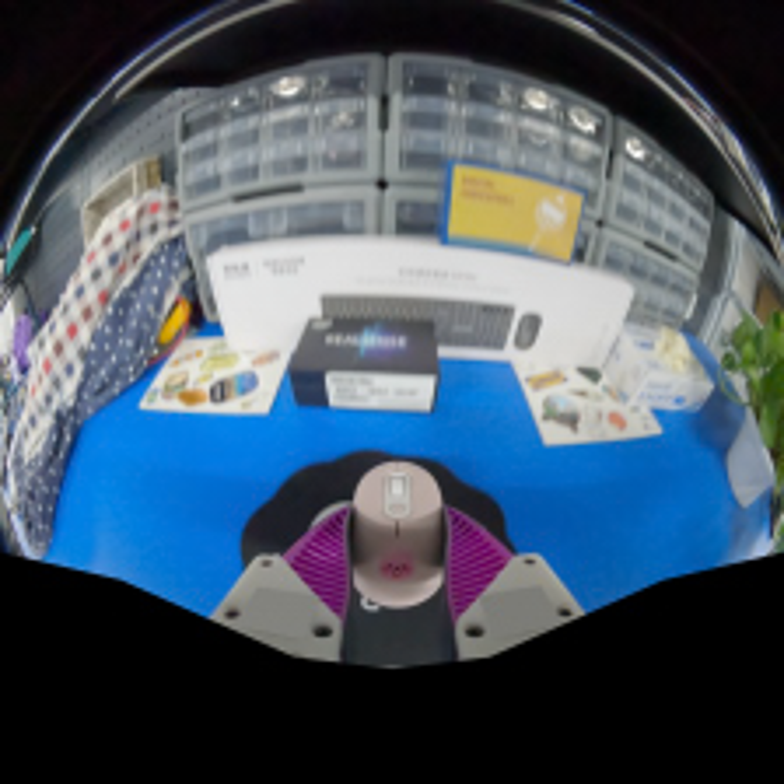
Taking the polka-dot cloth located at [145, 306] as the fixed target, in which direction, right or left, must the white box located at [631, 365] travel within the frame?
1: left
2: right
1: left
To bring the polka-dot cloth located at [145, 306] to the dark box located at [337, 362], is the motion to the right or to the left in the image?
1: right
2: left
1: right
